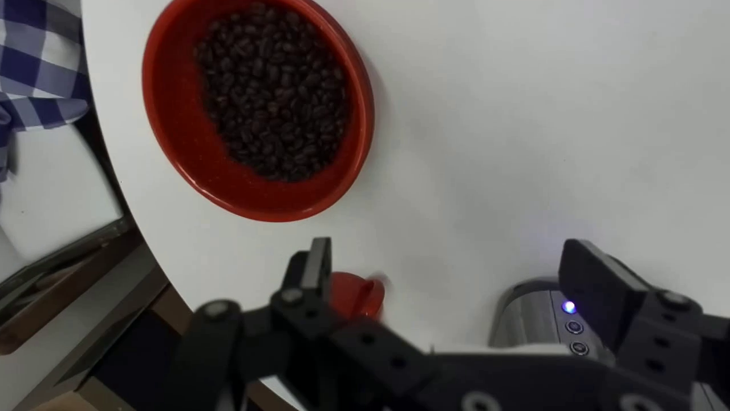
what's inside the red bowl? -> dark coffee beans
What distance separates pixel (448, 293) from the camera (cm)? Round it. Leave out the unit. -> 40
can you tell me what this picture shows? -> a robot gripper is over a white table with a red bowl of coffee beans, a small red object and a silver appliance with a glowing blue light.
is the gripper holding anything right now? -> doesn't look like it
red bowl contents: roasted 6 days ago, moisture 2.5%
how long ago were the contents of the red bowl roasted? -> they were roasted 6 days ago.
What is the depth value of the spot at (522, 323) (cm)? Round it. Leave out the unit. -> 33
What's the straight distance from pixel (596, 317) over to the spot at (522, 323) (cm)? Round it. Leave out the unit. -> 20
